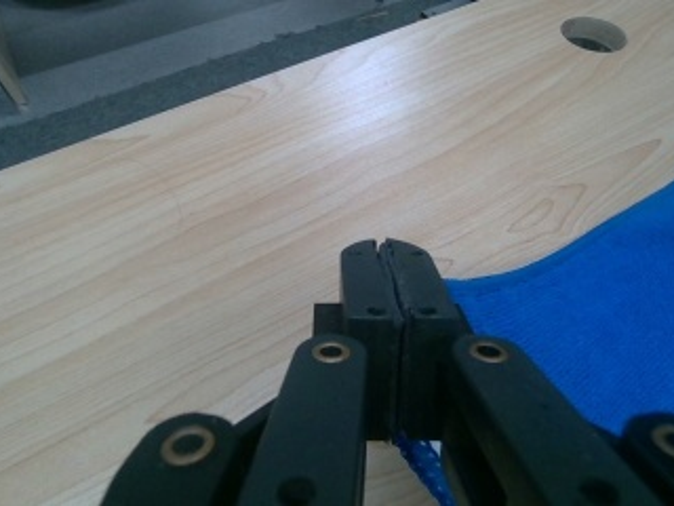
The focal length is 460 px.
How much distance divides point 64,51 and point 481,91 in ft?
4.70

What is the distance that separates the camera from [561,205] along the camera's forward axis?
0.831ft

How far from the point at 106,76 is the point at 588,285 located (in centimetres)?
138.0

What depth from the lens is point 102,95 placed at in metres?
1.21

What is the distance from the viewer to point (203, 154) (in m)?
0.27

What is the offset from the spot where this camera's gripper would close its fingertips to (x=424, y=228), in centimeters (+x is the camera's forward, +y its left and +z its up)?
(13.0, -3.8, 2.0)

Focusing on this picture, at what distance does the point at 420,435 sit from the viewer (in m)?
0.08

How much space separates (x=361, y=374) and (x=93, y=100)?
1373 millimetres

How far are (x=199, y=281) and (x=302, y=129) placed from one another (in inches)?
4.72

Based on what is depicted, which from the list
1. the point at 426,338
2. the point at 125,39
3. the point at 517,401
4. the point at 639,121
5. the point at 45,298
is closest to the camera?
the point at 517,401

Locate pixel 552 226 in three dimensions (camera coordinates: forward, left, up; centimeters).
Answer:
(24.5, -11.6, 1.4)

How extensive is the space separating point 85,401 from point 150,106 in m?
1.16

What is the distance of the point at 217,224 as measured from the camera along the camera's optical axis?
0.795ft

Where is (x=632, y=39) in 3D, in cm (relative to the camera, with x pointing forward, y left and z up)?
(35.0, -22.7, 16.4)

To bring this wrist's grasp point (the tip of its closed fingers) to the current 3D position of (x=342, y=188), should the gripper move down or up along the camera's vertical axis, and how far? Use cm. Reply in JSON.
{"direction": "up", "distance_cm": 4.4}

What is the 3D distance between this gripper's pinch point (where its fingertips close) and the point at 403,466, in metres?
0.10

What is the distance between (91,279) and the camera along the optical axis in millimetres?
222

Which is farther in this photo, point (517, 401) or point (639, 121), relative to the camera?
point (639, 121)

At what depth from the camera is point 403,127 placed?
288 millimetres

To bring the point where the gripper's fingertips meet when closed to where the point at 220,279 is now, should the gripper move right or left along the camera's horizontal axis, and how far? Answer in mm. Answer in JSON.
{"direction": "left", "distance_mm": 66}

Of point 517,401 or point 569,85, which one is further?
point 569,85

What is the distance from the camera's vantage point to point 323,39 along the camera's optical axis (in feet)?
4.51

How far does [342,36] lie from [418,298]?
1456 mm

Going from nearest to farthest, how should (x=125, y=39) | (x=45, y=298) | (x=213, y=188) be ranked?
(x=45, y=298) < (x=213, y=188) < (x=125, y=39)

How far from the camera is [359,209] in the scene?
249 millimetres

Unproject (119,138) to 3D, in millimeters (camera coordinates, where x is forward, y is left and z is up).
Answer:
(280, 134, 71)
